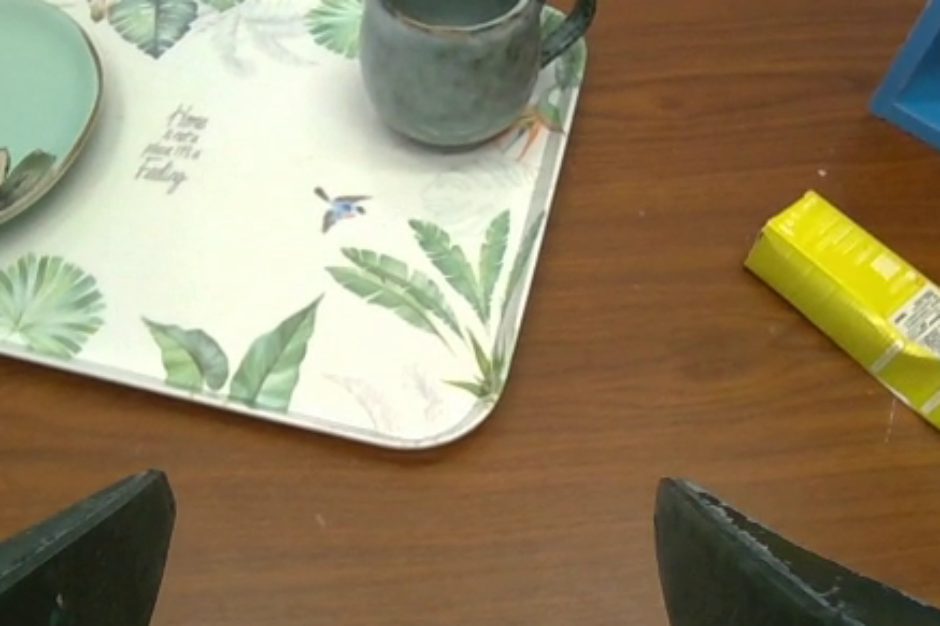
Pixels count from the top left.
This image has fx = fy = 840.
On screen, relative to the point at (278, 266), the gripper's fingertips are lower.
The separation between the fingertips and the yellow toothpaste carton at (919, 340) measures 327 millimetres.
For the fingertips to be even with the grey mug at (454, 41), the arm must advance 295 millimetres.
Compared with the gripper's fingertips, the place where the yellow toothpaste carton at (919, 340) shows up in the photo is higher.
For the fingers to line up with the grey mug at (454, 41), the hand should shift 9 millimetres right.
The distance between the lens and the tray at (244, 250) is 437 millimetres.
